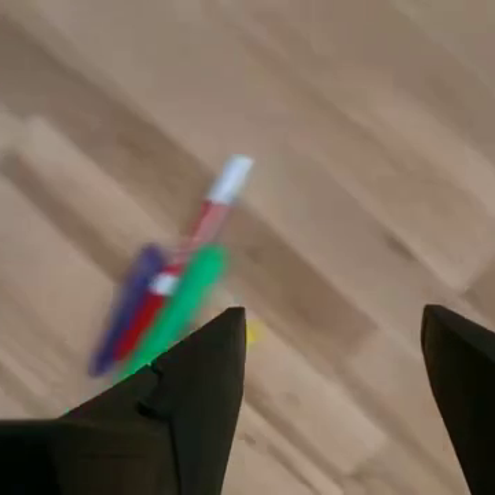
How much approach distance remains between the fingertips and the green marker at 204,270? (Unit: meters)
0.13 m
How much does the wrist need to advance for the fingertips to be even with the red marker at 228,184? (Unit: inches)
6 in
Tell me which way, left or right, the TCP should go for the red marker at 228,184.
Left
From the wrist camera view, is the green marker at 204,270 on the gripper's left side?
Yes
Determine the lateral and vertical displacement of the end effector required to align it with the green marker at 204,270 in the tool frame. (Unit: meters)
Left 0.06 m, then down 0.04 m
